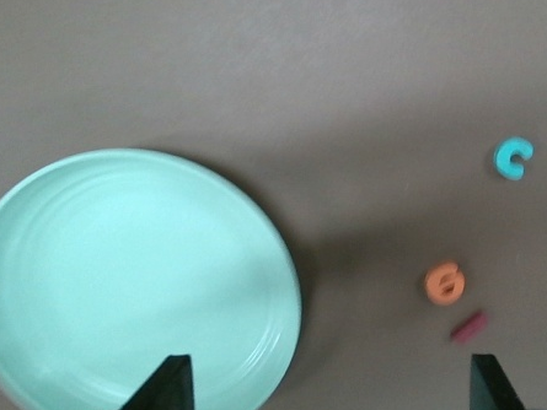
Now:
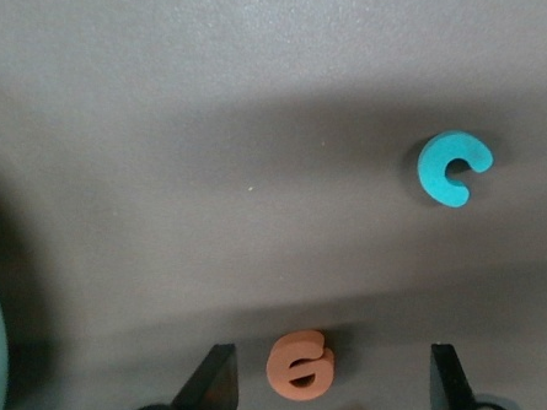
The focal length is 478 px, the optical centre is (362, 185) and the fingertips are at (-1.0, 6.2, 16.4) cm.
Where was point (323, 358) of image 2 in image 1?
[457, 277]
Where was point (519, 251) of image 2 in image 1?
out of view
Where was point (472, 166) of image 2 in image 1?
[523, 156]
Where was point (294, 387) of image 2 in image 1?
[444, 295]
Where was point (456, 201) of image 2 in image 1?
[517, 176]
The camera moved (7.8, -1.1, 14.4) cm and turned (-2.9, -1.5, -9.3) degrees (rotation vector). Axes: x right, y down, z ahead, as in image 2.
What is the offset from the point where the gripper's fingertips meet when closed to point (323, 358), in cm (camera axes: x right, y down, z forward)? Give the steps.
Match in image 1: (457, 277)
Lens distortion: small
Without the rotation = (457, 277) rotated by (2.9, 1.5, 9.3) degrees = (455, 268)
Disparity in x = 455 - 323 = 132 px
Pixels from centre = 455 - 362 = 93 px
Depth = (focal length * move right - pixels from centre * move ahead) / disparity = (478 * 7.8 - 93 * 14.4) / 132 = (3728.4 - 1339.2) / 132 = 2389.2 / 132 = 18.1 cm
Right of the camera = (x - centre x) * depth / focal length = (323 - 362) * 18.1 / 478 = -1.5 cm
Down from the camera = (y - centre y) * depth / focal length = (358 - 185) * 18.1 / 478 = 6.6 cm
Offset = (right, down, depth) - fingertips = (-1.5, 6.6, 18.1) - (-1.0, 6.2, 16.4) = (-0.5, 0.4, 1.7) cm
Would closing now pinch that exact spot? no
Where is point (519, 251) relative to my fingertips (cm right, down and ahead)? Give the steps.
Match in image 1: out of view, so can't triangulate
Depth by eye: about 17.5 cm
Right of the camera = (x - centre x) * depth / focal length = (519 - 362) * 17.5 / 478 = 5.7 cm
Down from the camera = (y - centre y) * depth / focal length = (251 - 185) * 17.5 / 478 = 2.4 cm
Offset = (right, down, depth) - fingertips = (5.7, 2.4, 17.5) - (-1.0, 6.2, 16.4) = (6.7, -3.8, 1.1) cm
Would closing now pinch that exact spot? no
